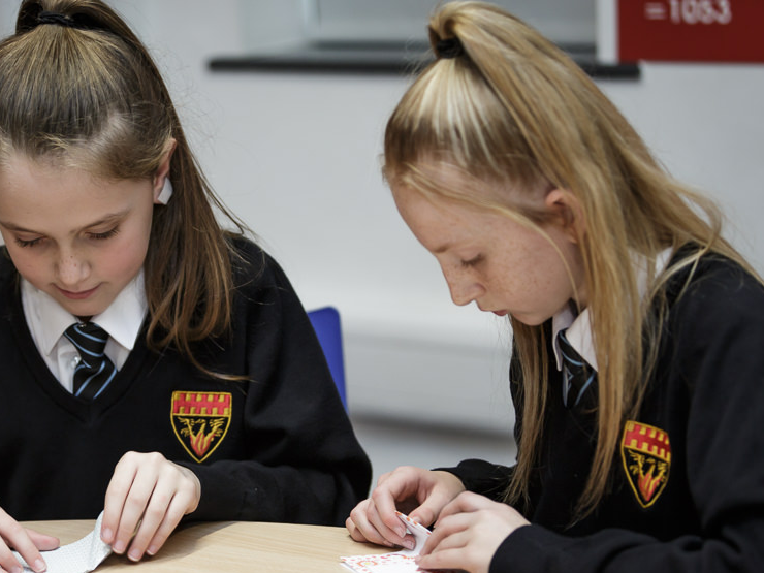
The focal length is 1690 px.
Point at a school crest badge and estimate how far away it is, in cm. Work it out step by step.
Pixel: (645, 460)
Edge pixels: (641, 424), (650, 505)
Apparent span = √((650 − 641)² + (505 − 424)²) = 81 px
True span ≈ 6.7 cm
Distance = focal length × true span ÷ apparent span = 1690 × 6.7 ÷ 81 = 139.8 cm
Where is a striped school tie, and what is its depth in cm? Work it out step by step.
Pixel: (574, 372)
Edge pixels: (563, 328), (578, 402)
Apparent span = √((578 − 563)² + (402 − 328)²) = 76 px
True span ≈ 6.5 cm
Distance = focal length × true span ÷ apparent span = 1690 × 6.5 ÷ 76 = 144.5 cm
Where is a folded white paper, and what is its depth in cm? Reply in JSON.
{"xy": [63, 561], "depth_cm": 145.8}
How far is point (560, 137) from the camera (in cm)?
133.8
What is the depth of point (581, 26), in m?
2.715
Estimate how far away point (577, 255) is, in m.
1.400
